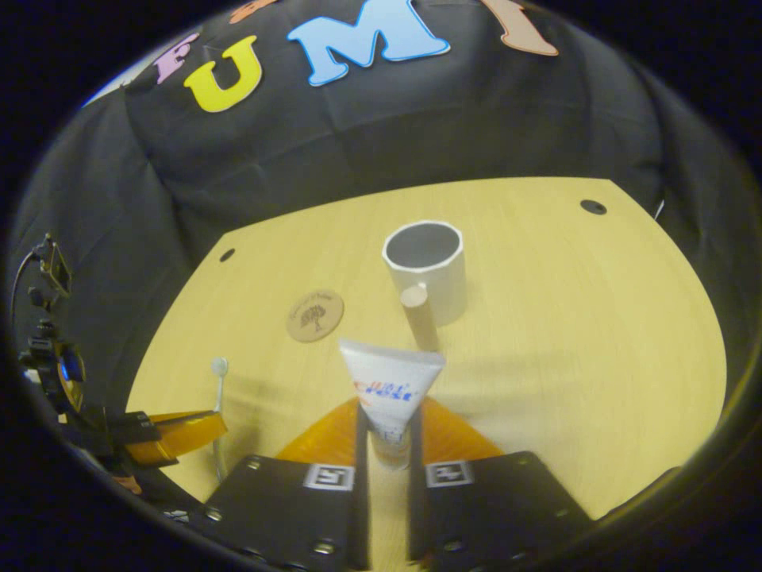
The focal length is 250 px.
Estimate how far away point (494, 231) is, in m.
0.365
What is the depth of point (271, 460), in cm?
6.8
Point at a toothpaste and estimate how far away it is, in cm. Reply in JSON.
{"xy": [394, 374], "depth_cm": 10.2}
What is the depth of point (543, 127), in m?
0.389
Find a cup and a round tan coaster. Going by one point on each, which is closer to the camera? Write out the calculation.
Cup: at (422, 249), depth ≈ 28.2 cm
Round tan coaster: at (317, 312), depth ≈ 34.3 cm
Comparison: 28.2 < 34.3
Closer: cup
